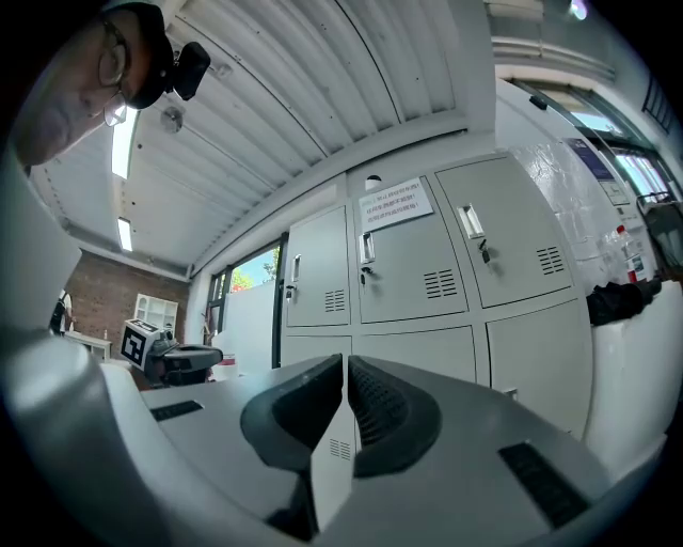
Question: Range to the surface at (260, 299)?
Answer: 197 centimetres

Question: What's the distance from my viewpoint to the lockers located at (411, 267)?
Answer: 40 centimetres

